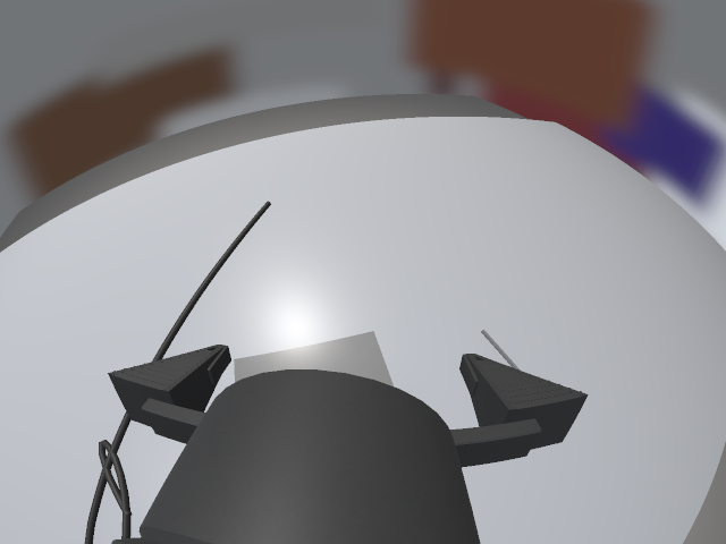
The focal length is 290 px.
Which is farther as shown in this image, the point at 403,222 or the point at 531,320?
the point at 403,222

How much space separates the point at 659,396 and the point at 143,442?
373 mm

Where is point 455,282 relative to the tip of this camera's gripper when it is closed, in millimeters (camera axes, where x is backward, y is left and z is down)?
(-101, -79, -28)

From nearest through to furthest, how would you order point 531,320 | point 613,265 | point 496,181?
point 531,320
point 613,265
point 496,181

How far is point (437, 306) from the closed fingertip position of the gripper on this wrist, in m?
0.10

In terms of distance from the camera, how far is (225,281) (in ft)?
0.70

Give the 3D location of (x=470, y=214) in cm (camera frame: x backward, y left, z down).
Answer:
(-27.9, -11.0, -5.9)

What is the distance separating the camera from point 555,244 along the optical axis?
9.87 inches

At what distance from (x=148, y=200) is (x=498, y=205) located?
0.45 meters

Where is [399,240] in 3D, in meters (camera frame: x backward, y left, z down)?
(-0.247, -0.032, -0.027)

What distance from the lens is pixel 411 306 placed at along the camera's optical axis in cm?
19.8

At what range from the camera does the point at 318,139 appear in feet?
1.38

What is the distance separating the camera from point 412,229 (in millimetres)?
259

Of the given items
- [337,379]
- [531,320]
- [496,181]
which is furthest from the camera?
[496,181]

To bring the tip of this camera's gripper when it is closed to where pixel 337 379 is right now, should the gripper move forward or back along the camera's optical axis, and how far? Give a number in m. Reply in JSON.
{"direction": "back", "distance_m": 0.061}

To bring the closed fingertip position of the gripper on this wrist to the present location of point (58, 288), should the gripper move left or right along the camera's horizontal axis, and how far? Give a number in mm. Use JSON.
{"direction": "left", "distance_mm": 341}

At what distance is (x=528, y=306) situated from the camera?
7.75 inches

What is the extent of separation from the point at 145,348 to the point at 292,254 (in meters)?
0.14

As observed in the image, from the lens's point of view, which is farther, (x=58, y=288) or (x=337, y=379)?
(x=58, y=288)

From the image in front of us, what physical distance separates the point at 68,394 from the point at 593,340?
16.36 inches

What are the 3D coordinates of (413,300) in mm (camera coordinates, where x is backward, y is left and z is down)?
(-202, -36, 20)

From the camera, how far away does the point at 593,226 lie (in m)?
0.28

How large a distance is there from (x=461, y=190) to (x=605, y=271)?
187mm

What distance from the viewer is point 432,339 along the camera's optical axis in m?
0.18

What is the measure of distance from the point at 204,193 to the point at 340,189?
172 mm

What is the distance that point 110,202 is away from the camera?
0.32 metres
